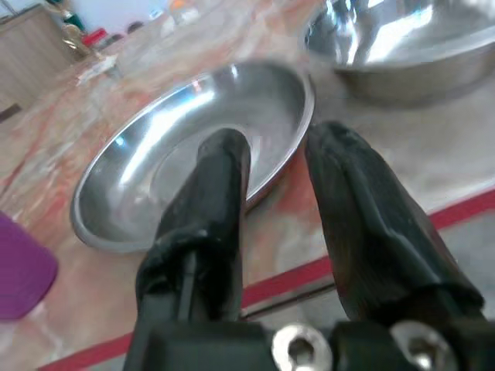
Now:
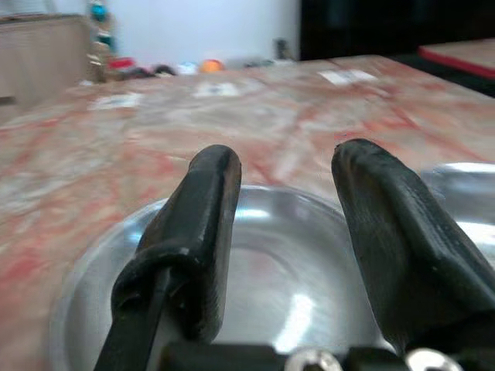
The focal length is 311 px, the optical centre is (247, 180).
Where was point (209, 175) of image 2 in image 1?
on the gripper
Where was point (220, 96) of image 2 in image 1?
[184, 24]
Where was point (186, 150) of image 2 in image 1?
[160, 79]
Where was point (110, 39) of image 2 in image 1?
[73, 17]
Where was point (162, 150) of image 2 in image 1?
[140, 89]
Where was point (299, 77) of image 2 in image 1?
out of view
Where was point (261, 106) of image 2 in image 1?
[220, 16]
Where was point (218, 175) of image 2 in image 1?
on the gripper
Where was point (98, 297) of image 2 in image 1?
[104, 193]
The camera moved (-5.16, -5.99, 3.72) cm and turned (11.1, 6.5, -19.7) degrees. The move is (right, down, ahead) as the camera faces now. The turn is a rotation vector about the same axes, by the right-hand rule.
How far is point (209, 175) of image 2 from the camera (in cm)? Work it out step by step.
In image 1: it moves with the camera, so can't triangulate
Estimated depth ~ 7.2 cm
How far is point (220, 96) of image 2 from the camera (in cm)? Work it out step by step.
In image 1: (184, 24)
Lens distortion: small
With the camera's turn undone = (184, 24) rotated by (-11.1, -6.5, 19.7) degrees = (197, 74)
Parallax in x = 197 - 220 = -23 px
Pixels from centre = 197 - 247 = -50 px
Depth = (focal length * move right - pixels from centre * move ahead) / parallax = (311 * (-5.16) - (-50) * 3.72) / (-23) = (-1604.76 - (-186)) / (-23) = -1418.76 / (-23) = 61.7 cm
